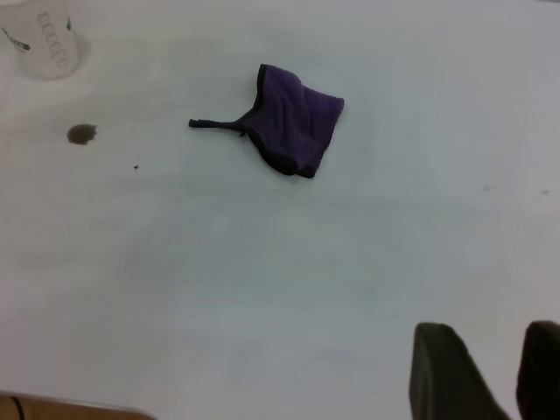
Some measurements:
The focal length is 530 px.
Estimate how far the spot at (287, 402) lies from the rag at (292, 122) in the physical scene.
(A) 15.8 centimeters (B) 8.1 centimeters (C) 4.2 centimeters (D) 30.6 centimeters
(D)
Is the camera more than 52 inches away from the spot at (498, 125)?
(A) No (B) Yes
(A)
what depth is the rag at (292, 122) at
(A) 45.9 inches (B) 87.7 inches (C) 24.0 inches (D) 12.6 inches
(C)
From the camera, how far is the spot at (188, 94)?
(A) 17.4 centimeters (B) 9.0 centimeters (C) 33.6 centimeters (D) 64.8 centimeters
(D)
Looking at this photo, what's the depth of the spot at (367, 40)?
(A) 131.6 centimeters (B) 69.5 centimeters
(B)
